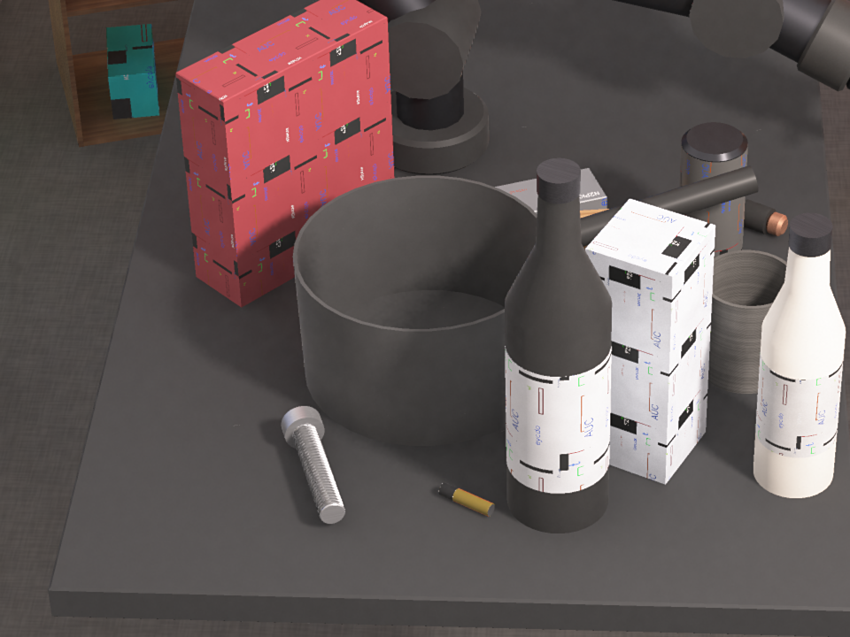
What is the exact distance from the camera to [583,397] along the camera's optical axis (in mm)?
1950

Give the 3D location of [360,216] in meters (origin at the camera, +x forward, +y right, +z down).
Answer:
(2.194, -0.051, -0.082)

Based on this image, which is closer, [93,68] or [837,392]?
[837,392]

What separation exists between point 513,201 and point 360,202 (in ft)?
0.402

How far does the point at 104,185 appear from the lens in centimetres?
371.9

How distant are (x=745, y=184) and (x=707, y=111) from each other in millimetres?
335

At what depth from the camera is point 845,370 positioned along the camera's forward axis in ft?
11.049

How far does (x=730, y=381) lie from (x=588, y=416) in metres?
0.217

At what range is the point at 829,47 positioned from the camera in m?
2.271

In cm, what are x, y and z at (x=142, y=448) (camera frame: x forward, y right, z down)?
(211.6, -21.8, 10.0)

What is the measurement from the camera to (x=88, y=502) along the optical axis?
206.9cm

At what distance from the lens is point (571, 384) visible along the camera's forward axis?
193.9cm

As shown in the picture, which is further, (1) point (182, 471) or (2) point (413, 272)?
(2) point (413, 272)

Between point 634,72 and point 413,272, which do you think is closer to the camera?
point 413,272

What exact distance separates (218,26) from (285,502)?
676 mm

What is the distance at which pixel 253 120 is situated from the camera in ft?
7.079

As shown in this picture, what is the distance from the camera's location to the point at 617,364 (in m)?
2.020
